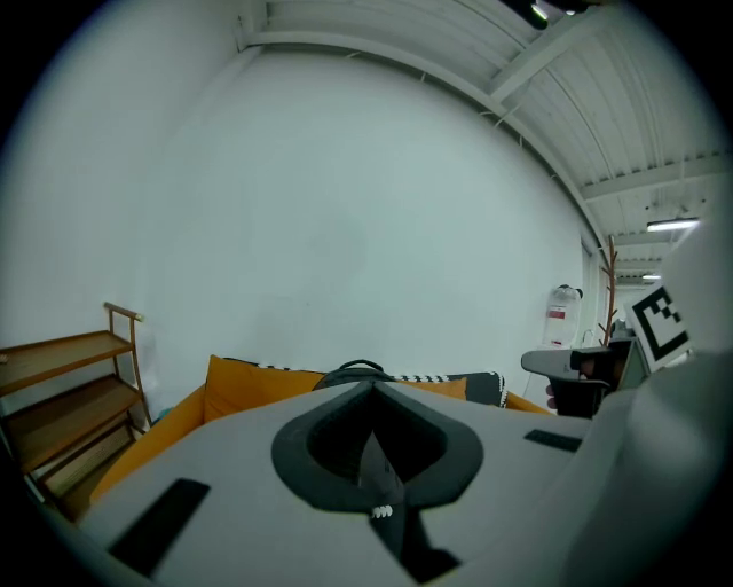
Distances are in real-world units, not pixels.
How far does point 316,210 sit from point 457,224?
0.716 metres

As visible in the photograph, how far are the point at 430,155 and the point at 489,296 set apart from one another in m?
0.885

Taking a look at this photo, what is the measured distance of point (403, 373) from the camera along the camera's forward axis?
763 mm

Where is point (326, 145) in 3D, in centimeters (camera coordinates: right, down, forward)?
(-20.3, -73.0, 67.9)

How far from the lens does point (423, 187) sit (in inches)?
31.09

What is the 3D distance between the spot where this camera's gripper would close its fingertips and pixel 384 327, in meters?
0.643

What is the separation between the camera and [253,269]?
2.047 feet

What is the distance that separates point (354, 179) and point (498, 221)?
92.7 centimetres

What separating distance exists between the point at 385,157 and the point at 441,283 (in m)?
0.702

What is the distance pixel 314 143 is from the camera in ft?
2.183

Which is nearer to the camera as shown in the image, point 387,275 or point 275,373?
point 275,373

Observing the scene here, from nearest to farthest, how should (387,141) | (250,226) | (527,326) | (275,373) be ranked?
(275,373) < (250,226) < (387,141) < (527,326)

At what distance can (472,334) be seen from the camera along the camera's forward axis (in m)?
0.856

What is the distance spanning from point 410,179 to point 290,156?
597mm

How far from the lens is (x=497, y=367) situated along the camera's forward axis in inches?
35.86

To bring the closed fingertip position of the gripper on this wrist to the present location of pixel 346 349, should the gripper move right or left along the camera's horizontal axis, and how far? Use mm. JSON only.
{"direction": "left", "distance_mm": 101}

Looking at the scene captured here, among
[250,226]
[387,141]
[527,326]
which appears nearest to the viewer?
[250,226]

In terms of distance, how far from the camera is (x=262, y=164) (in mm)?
615

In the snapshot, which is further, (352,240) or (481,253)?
(481,253)

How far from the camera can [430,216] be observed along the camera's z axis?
2.611ft

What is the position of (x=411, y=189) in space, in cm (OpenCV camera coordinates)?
(21.5, -52.3, 77.5)

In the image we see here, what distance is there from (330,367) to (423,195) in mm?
927

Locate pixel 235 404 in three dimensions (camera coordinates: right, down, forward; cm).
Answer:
(-43.5, 35.9, 42.6)

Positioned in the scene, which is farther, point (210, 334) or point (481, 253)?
point (481, 253)

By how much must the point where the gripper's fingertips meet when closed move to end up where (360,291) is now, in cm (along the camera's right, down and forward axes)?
(-4.3, -6.4, 61.1)

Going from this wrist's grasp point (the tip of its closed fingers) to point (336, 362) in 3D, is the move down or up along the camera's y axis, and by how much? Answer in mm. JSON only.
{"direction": "down", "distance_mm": 235}

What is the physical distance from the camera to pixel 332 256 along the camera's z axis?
695 mm
